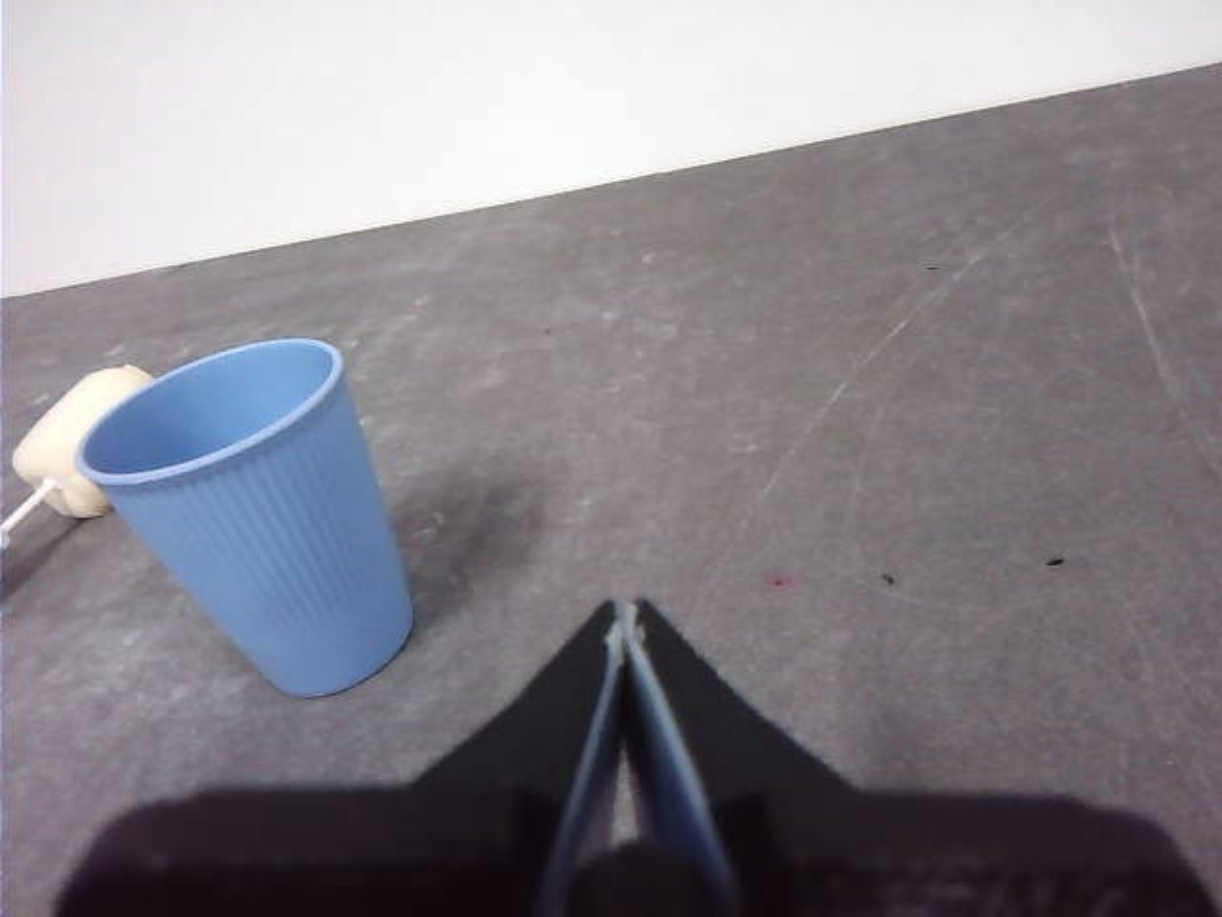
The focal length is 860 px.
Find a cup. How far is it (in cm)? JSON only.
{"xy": [251, 512], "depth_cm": 24.6}
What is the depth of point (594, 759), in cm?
7.8
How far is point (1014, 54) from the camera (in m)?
0.660
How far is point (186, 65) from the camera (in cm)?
72.8
